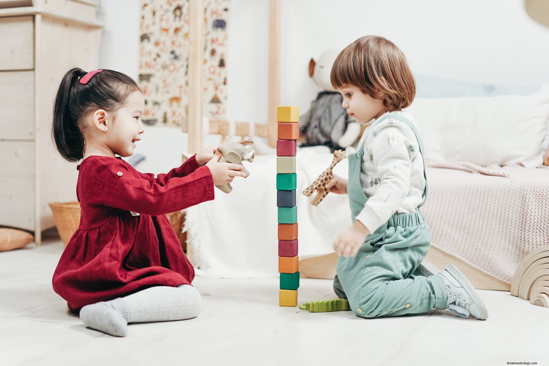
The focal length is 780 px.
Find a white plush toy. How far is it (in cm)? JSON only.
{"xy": [328, 110], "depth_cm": 296.9}
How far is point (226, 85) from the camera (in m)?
3.281
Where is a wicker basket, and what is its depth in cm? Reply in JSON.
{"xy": [73, 221], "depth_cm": 272.9}
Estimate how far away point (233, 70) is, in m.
3.271
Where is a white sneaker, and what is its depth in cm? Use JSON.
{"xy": [462, 294], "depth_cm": 191.3}
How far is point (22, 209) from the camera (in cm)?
297.3
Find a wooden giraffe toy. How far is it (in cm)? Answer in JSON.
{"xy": [324, 180], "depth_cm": 217.0}
